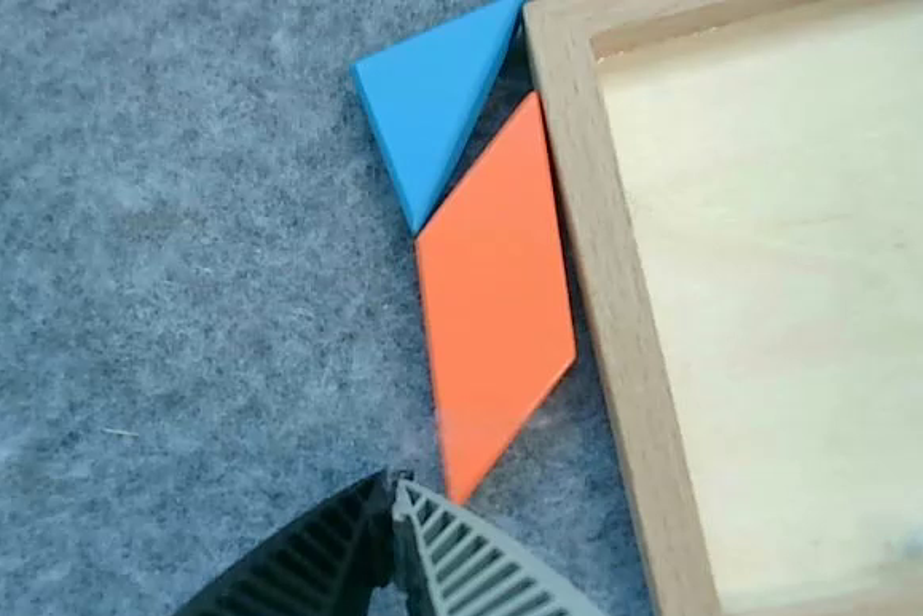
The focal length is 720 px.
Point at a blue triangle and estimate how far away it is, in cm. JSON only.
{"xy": [437, 94], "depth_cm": 12.7}
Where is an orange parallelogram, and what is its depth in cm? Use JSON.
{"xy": [494, 305], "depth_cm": 12.3}
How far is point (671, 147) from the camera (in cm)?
12.9
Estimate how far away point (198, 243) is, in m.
0.138
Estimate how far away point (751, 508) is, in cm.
12.3
